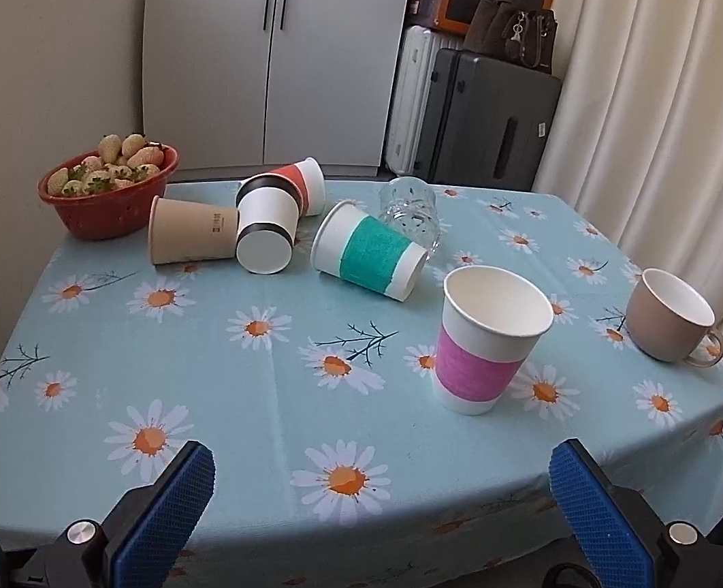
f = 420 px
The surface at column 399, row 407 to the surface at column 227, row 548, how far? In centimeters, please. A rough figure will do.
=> 16 centimeters
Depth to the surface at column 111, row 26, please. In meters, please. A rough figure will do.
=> 0.97 meters
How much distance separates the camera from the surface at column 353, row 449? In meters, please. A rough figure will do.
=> 0.26 meters
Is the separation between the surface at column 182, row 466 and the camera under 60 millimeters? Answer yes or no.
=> no
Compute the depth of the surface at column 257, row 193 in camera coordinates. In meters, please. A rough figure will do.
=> 0.41 meters
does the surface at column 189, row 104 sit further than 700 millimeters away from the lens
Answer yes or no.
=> yes
